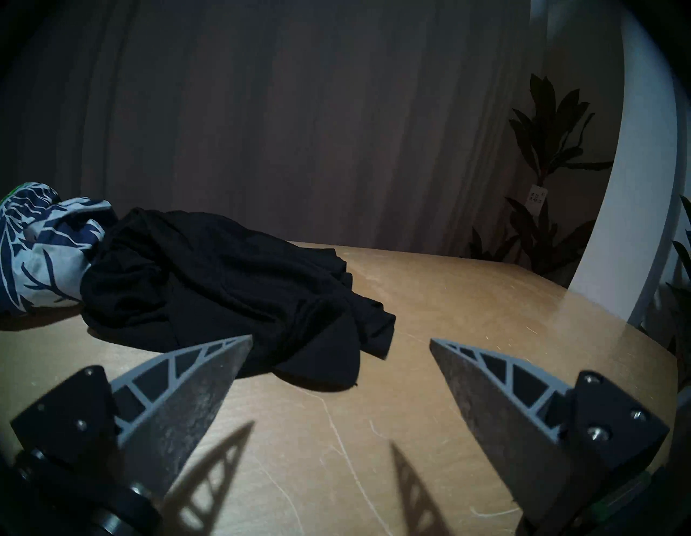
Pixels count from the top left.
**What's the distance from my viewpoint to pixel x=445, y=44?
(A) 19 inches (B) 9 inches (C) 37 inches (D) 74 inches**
(C) 37 inches

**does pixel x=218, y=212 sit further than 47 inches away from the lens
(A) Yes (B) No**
(B) No

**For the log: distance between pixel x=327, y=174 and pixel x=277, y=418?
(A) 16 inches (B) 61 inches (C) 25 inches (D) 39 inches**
(D) 39 inches

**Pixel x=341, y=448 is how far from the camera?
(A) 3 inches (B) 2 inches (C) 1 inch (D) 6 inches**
(D) 6 inches

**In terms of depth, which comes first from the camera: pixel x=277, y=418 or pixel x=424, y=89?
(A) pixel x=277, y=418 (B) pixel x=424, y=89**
(A) pixel x=277, y=418

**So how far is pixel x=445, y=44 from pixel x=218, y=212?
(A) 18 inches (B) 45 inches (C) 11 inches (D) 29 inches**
(B) 45 inches

